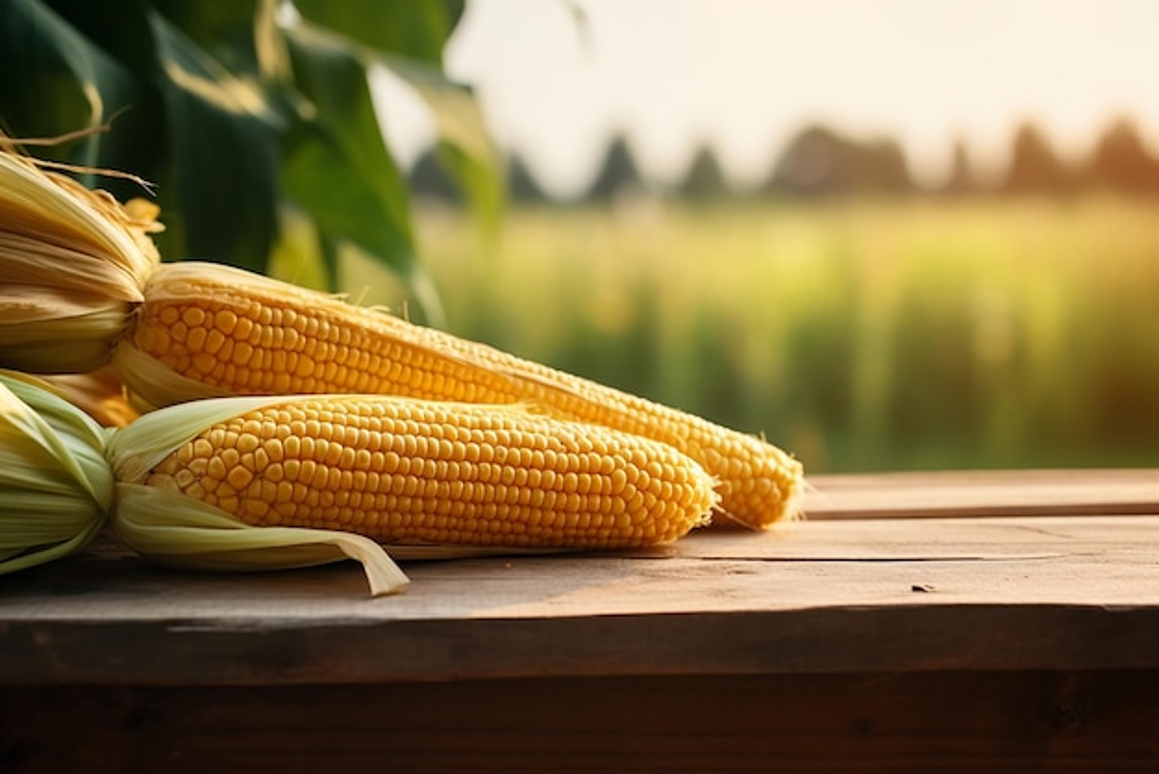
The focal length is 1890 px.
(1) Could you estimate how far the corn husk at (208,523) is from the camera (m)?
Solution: The corn husk at (208,523) sits about 0.499 m away.
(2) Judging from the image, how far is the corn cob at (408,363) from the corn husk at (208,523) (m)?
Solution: ~0.093 m
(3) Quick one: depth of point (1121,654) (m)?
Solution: Maybe 0.467 m.
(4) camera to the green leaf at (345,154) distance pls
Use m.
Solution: Roughly 0.753 m from the viewpoint.
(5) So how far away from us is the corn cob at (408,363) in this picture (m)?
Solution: I'd say 0.567 m.
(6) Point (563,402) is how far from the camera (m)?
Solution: The camera is 0.580 m from point (563,402).
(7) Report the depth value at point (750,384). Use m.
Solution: Roughly 1.091 m from the viewpoint.
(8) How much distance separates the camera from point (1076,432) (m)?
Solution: Looks like 1.105 m.
